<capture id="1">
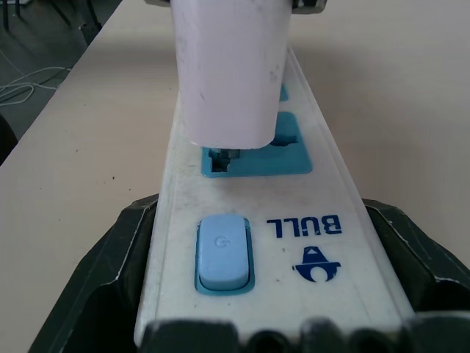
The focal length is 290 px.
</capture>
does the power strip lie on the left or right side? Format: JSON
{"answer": "right"}
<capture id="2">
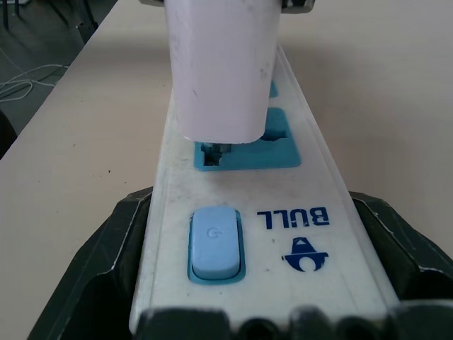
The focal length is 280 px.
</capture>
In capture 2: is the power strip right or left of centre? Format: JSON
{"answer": "right"}
